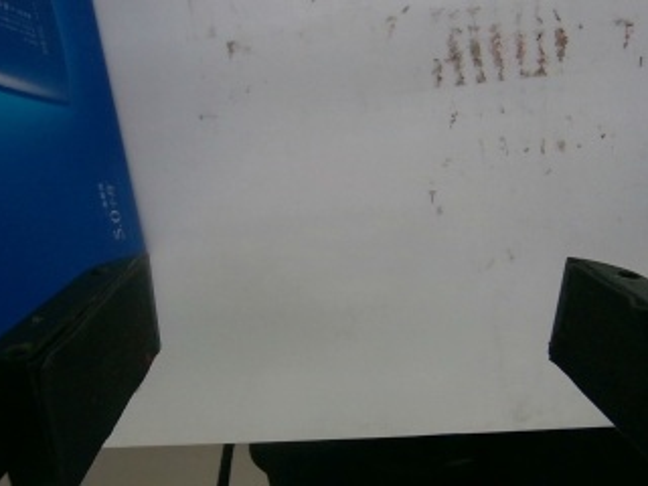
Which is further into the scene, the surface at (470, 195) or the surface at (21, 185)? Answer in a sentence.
Of the pair the surface at (470, 195) and the surface at (21, 185), the one farther out is the surface at (470, 195).
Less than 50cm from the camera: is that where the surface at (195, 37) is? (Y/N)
Y
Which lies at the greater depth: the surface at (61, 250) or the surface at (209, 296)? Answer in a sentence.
Between the surface at (61, 250) and the surface at (209, 296), the object deeper in the scene is the surface at (209, 296).
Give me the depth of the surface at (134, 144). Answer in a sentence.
The photo places the surface at (134, 144) at a depth of 26.1cm.
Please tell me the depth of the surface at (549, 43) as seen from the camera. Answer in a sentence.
Looking through the camera, the surface at (549, 43) is about 24.2cm away.
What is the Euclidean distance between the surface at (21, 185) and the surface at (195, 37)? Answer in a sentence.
The 3D distance between the surface at (21, 185) and the surface at (195, 37) comes to 13.0cm.
